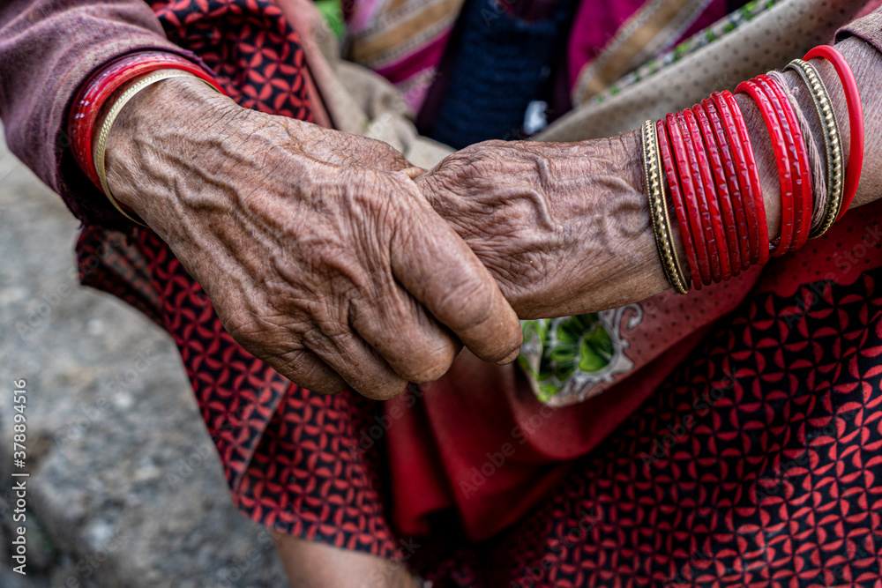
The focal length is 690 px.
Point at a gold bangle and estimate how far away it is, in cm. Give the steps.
Location: (829, 144)
Edge pixels: (811, 64), (834, 221)
Apparent span = sqrt((834 - 811)**2 + (221 - 64)**2) = 159 px
Actual span ~ 6.0 cm
Distance = focal length * actual span / apparent span = 690 * 6.0 / 159 = 26.0 cm
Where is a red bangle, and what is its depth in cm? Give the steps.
Location: (779, 160)
Edge pixels: (751, 80), (788, 249)
Apparent span = sqrt((788 - 751)**2 + (249 - 80)**2) = 173 px
Actual span ~ 6.7 cm
Distance = focal length * actual span / apparent span = 690 * 6.7 / 173 = 26.7 cm
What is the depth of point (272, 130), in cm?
29.5
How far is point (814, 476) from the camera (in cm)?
30.1
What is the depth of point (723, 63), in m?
0.336
